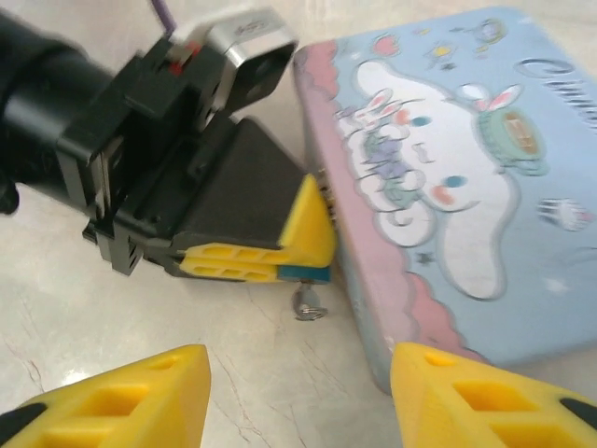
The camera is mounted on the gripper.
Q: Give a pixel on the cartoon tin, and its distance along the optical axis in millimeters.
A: column 448, row 187, 144 mm
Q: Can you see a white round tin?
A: No
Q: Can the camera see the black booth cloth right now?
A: No
